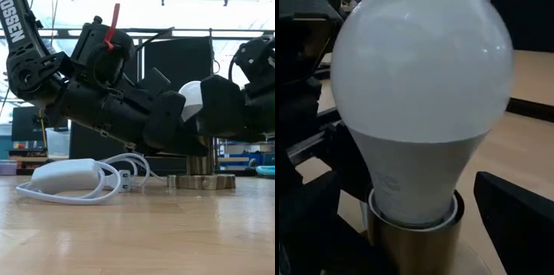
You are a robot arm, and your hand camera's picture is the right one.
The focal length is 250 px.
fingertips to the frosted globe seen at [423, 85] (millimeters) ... 53
